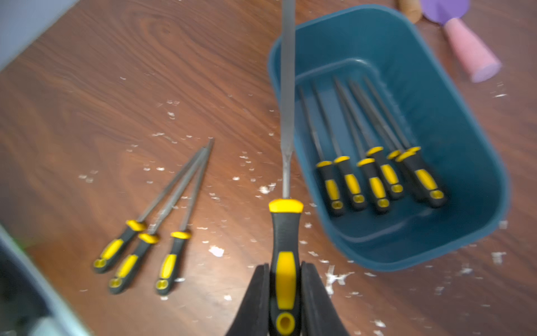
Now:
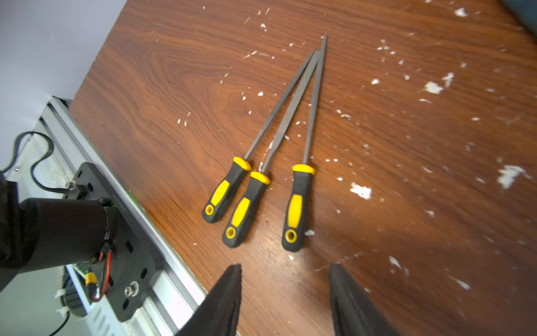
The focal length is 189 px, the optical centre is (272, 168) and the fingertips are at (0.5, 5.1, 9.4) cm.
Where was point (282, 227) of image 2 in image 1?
[155, 278]
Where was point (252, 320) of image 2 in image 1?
out of view
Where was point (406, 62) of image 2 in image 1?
[254, 170]
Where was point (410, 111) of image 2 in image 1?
[251, 202]
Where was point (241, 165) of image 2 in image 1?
[133, 227]
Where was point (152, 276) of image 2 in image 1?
[32, 322]
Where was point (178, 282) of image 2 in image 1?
[60, 326]
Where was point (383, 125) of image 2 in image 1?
[235, 208]
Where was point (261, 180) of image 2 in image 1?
[148, 242]
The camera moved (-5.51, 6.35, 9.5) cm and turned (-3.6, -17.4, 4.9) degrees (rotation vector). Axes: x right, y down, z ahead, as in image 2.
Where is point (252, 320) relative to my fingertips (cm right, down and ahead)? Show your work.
Match in image 1: out of view, so can't triangulate
Estimated depth ≈ 15.1 cm
Right of the camera ≈ -1.7 cm
Down from the camera ≈ 11.4 cm
From the fingertips = (right, down, depth) − fingertips = (-1.7, 11.4, 15.1) − (0.5, 5.1, 9.4) = (-2.2, 6.3, 5.7) cm
If I closed now, would that point be between the fingertips? no
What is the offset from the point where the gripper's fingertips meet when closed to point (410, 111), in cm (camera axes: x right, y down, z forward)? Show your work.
Match in image 1: (251, 202)
Lens distortion: small
Corrected for the turn = (251, 202) rotated by (3.6, 17.4, -4.9) degrees = (311, 189)
Disparity in x = 311 − 410 = -99 px
Pixels from centre = 311 − 272 = 39 px
Depth = (focal length × move right − pixels from centre × move ahead) / disparity = (189 × (-5.51) − 39 × 9.5) / (-99) = (-1041.39 − 370.5) / (-99) = -1411.89 / (-99) = 14.3 cm
Right of the camera ≈ 10.5 cm
Down from the camera ≈ -4.0 cm
From the fingertips = (right, down, depth) − fingertips = (10.5, -4.0, 14.3) − (0.5, 5.1, 9.4) = (10.0, -9.1, 4.9) cm
If I closed now, would that point be between the fingertips? no
